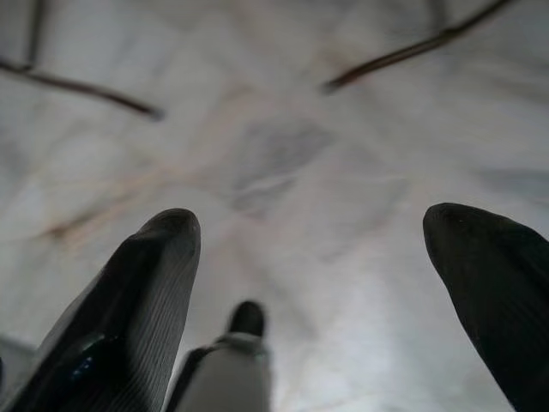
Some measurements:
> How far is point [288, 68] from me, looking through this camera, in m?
0.818 m
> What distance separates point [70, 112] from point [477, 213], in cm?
90.1 cm
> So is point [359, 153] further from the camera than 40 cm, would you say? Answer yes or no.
yes
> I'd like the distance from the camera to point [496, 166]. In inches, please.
30.9 in
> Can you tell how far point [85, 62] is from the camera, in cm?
81.4 cm
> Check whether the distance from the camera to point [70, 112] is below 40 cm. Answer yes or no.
no
